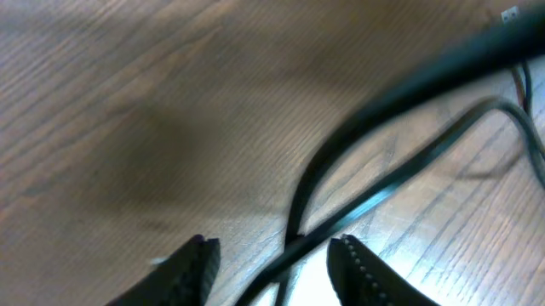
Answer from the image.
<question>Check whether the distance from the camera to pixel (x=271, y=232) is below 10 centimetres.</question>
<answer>nope</answer>
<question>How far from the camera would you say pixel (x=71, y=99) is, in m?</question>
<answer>I'd estimate 0.227 metres.</answer>
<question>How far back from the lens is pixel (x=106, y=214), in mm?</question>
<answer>Approximately 214 millimetres.</answer>
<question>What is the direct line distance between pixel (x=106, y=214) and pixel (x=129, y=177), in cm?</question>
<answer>3.3 centimetres or so.</answer>
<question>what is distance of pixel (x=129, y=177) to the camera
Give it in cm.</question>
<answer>Roughly 22.0 centimetres.</answer>
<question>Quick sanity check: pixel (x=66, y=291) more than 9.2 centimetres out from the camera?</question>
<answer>yep</answer>
